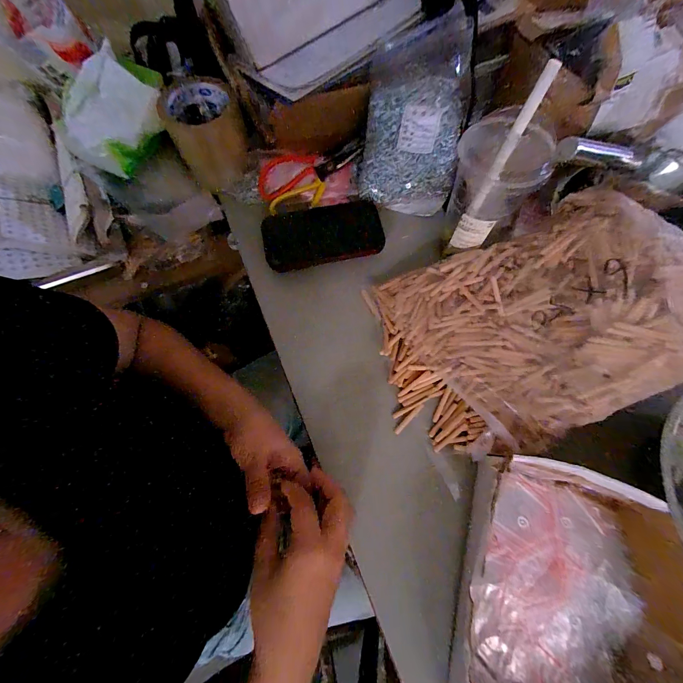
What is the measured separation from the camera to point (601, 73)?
0.33m

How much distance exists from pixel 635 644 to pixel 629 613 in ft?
0.08

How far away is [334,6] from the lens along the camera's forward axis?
1.205 feet

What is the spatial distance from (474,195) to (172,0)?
49.5 cm

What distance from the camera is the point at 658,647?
0.27 meters

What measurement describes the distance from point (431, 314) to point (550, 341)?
13.4 centimetres

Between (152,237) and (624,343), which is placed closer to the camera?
(624,343)

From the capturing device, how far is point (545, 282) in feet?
1.11

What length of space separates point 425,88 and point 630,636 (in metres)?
0.60

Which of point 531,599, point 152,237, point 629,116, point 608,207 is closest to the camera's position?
point 531,599

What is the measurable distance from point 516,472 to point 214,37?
675 mm

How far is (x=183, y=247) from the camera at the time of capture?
0.50 meters

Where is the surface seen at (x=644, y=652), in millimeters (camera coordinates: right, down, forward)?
(276, 283, 276)

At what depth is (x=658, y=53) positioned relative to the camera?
326mm

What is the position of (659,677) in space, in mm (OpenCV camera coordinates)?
(278, 293, 264)

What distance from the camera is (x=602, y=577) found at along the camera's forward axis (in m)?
0.29

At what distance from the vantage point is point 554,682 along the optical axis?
274mm

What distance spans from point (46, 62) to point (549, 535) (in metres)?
0.78

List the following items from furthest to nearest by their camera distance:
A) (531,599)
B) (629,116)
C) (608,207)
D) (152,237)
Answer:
(152,237), (629,116), (608,207), (531,599)

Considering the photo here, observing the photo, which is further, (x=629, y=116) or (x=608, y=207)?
(x=629, y=116)

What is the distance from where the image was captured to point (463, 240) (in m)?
0.38

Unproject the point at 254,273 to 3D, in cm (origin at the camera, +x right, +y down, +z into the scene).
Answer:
(-15.6, -12.2, 54.6)

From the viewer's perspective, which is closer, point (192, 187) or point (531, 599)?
point (531, 599)
